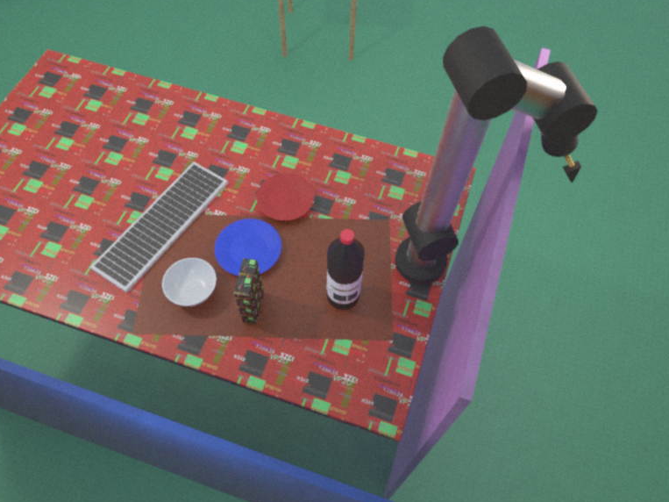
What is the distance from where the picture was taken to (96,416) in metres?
1.364

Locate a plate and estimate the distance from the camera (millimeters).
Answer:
[285,197], 1693 millimeters

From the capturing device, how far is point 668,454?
7.332 ft

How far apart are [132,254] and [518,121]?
1.064m

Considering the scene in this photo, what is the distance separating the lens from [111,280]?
153.8 cm

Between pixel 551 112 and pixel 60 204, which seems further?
pixel 60 204

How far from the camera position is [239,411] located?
2.292 m

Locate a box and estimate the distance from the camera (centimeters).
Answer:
(249, 291), 134.3 centimeters

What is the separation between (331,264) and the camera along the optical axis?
1.331 meters

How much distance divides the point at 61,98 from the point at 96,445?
1289 mm

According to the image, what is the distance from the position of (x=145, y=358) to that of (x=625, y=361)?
202.3 cm

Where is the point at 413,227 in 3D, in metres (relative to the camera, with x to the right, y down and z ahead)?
(0.196, -0.058, 1.420)

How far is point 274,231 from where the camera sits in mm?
1618

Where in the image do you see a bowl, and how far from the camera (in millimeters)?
(188, 282), 1550 millimeters

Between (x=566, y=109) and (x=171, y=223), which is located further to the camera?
(x=171, y=223)

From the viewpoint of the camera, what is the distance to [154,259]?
1573mm

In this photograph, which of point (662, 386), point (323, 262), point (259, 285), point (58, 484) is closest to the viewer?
point (259, 285)

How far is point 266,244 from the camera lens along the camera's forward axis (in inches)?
63.45

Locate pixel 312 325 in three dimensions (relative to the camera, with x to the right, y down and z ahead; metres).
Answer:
(-0.057, 0.194, 1.498)

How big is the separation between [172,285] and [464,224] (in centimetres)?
162.8
